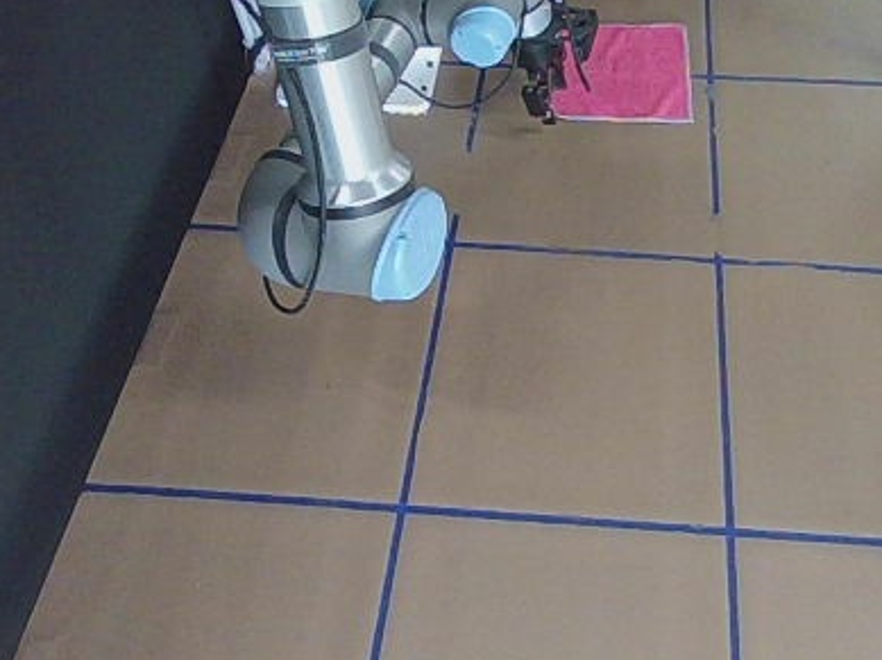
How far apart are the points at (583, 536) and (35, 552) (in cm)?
73.5
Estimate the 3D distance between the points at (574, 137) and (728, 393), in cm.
50.9
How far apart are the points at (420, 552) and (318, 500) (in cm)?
14.7
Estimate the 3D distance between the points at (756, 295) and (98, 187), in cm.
95.0
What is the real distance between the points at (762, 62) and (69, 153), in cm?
110.4
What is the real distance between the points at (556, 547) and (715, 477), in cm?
21.7
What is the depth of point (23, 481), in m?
1.07
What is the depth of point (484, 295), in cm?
119.5
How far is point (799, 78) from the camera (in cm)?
145.9
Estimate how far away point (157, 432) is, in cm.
107.6
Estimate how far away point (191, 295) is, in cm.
119.8
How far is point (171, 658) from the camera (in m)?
0.93
